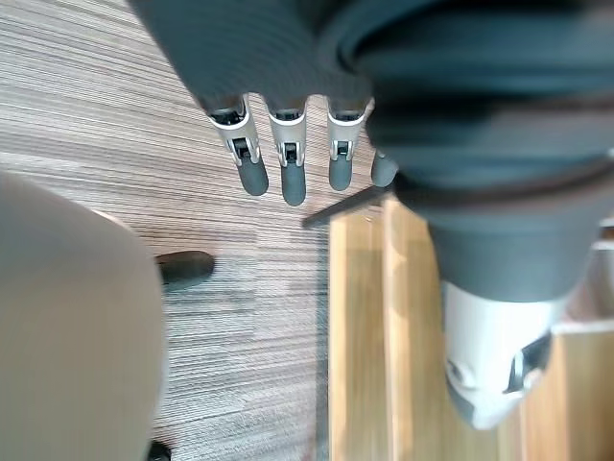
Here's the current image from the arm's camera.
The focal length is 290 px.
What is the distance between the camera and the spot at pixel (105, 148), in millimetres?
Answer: 488
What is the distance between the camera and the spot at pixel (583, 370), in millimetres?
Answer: 269
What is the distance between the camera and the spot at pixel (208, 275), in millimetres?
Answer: 518
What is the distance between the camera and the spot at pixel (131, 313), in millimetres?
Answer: 159
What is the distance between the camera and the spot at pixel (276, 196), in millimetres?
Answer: 615
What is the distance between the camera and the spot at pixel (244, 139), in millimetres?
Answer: 120
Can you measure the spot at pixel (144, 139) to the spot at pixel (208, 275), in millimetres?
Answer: 267
